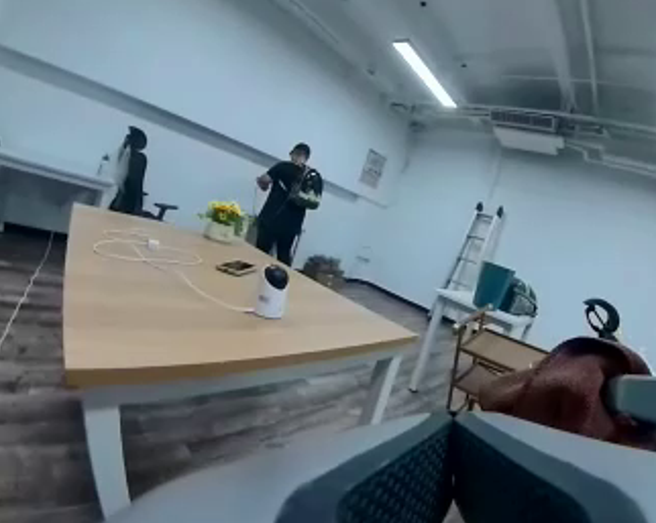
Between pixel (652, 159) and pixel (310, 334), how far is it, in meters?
Somewhere around 4.278 meters.

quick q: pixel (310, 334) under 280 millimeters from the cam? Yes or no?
no

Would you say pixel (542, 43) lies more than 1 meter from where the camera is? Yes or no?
yes

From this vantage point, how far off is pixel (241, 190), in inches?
153.1 inches or so.

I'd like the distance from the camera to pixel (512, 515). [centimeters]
It's 6.4 centimeters away.

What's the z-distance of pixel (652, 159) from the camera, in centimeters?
About 217.7 centimeters from the camera.

